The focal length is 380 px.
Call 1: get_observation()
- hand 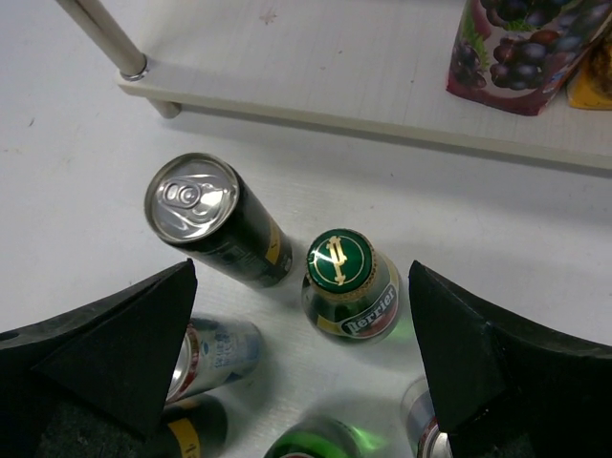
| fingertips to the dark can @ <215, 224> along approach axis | 46 mm |
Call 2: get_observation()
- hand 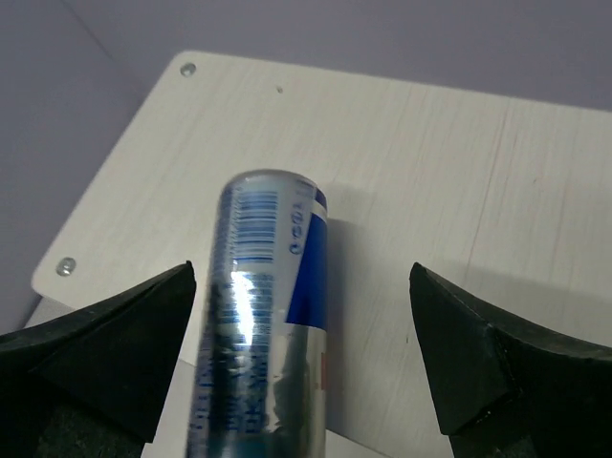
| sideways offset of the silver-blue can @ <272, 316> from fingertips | left 8 mm |
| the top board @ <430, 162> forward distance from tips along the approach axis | 79 mm |
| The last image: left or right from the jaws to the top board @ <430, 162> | right |
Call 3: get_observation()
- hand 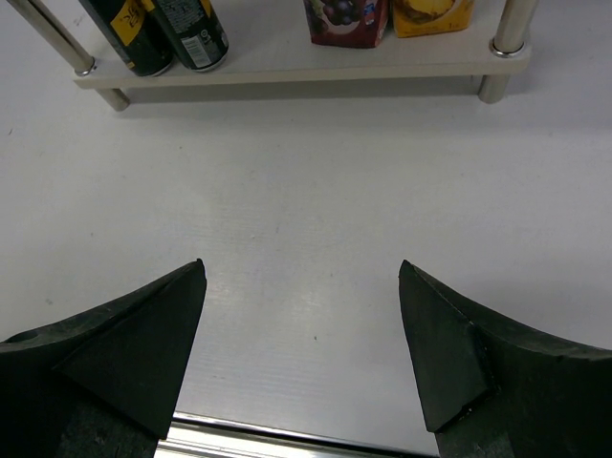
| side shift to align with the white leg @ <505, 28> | right 168 mm |
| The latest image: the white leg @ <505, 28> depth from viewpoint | 318 mm |
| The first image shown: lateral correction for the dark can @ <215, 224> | left |
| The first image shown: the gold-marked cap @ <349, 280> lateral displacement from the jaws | right 19 mm |
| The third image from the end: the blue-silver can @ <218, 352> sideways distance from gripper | left 52 mm |
